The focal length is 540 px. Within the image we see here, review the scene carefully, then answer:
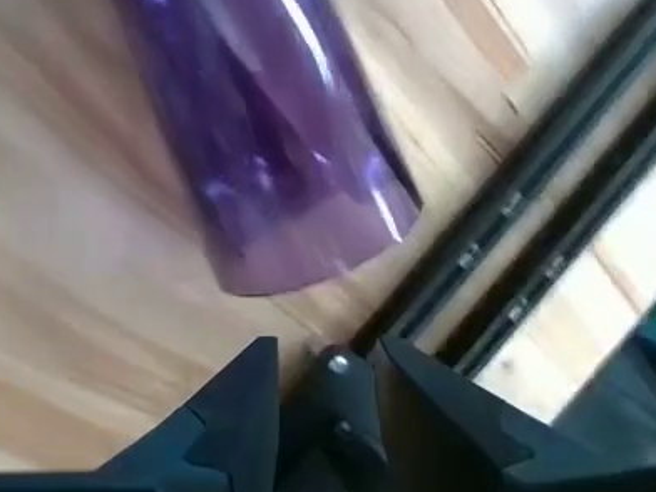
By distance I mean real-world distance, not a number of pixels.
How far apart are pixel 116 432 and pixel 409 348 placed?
8.59 inches

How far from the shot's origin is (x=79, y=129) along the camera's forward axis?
21.8cm

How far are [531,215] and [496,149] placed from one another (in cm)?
4.7

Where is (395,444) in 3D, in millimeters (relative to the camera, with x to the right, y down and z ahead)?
(11, 34, 92)

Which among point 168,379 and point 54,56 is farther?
point 168,379

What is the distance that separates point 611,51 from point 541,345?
0.18m

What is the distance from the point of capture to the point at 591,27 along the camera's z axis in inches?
12.33

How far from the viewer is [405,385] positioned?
86 mm

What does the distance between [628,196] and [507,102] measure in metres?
0.10

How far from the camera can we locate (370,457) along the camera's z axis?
0.886 ft

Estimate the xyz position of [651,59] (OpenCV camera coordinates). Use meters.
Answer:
(0.175, -0.101, 0.311)

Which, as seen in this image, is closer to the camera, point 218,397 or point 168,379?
point 218,397

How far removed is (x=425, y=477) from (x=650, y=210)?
0.36 meters

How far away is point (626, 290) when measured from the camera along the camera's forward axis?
38.7 centimetres

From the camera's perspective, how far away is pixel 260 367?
85 millimetres

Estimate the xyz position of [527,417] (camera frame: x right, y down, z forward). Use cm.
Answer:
(2.6, 2.3, 7.3)

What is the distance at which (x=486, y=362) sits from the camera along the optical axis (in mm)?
325

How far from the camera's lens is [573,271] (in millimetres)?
360

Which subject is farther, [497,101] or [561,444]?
[497,101]

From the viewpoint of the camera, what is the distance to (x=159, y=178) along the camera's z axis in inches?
9.31

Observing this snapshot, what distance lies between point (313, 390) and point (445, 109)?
16.0cm

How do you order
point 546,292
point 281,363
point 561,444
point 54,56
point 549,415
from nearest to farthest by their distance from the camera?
point 561,444, point 54,56, point 281,363, point 546,292, point 549,415

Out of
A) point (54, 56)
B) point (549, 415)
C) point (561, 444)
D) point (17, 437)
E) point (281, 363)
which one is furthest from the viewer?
point (549, 415)
